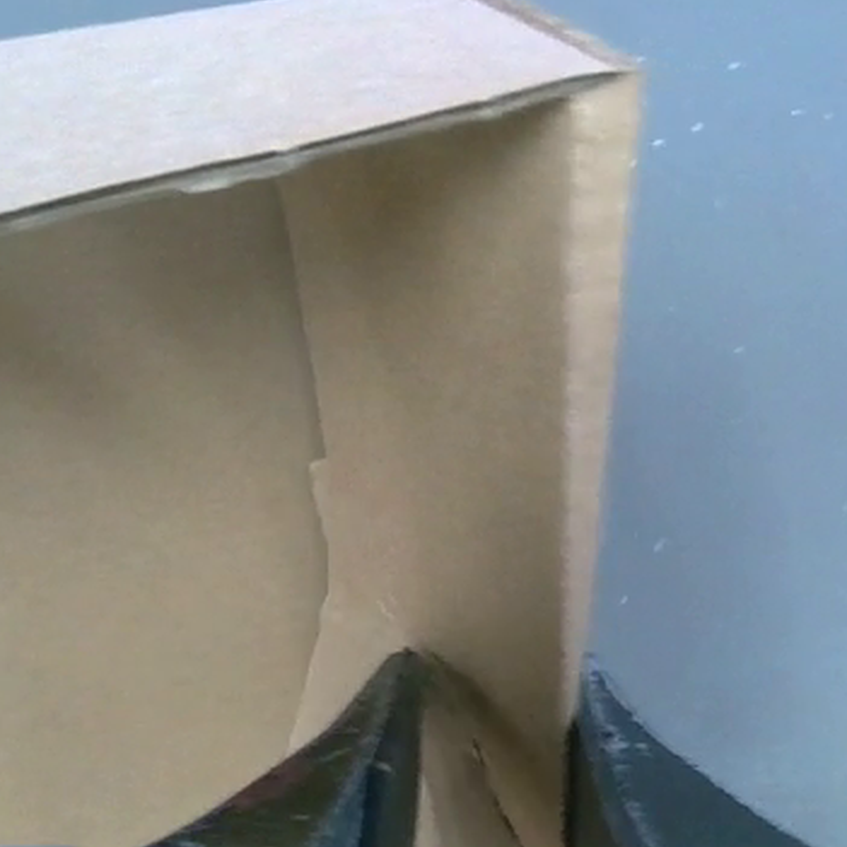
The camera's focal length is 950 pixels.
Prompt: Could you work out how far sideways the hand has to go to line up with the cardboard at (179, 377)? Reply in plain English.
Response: It's 7.4 cm left.

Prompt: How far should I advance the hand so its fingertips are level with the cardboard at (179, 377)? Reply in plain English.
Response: 8.7 cm in the pointing direction.

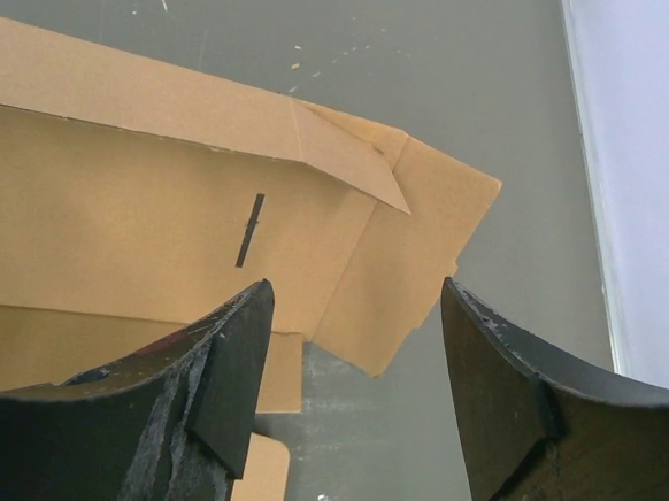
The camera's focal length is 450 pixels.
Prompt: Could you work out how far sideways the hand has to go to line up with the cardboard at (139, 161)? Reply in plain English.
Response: It's 11.9 cm left.

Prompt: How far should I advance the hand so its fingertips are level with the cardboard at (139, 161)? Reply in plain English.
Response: 10.3 cm in the pointing direction.

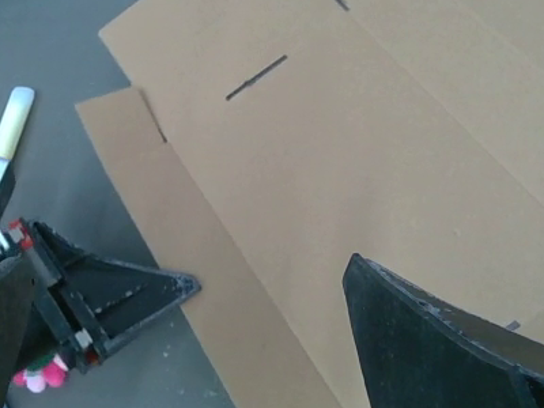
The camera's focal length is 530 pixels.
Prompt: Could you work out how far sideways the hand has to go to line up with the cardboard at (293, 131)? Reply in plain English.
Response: It's 7.6 cm right.

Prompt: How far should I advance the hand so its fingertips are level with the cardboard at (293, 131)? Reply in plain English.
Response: 22.4 cm in the pointing direction.

